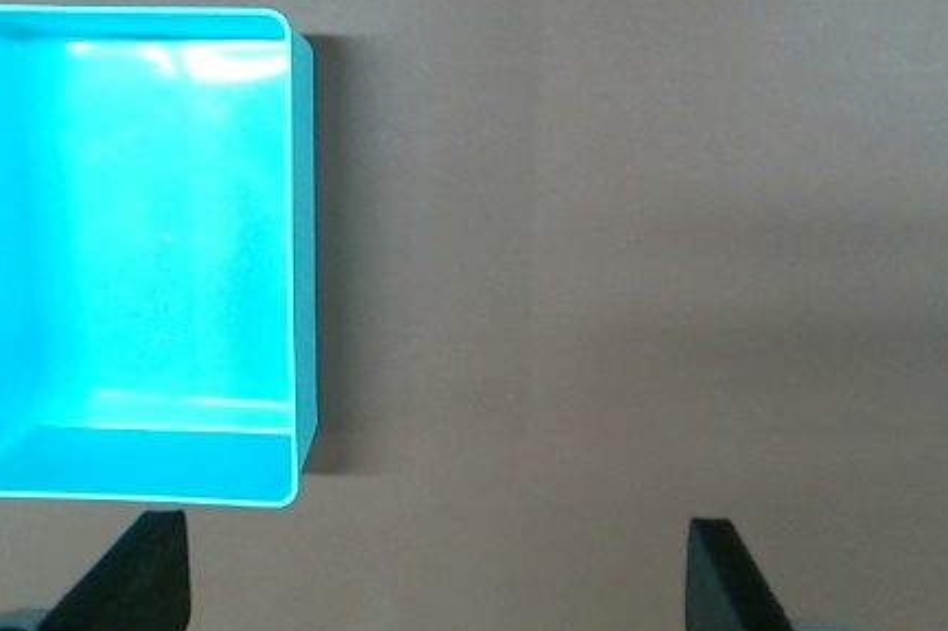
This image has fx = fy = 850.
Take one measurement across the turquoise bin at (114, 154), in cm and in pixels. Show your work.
Physical size ≈ 32.2 cm
Opposite edges: (106, 7), (112, 498)
Size in the image = √((112 - 106)² + (498 - 7)²) = 491 px
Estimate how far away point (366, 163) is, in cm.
62.1
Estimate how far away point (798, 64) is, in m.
0.604
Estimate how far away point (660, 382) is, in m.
0.642
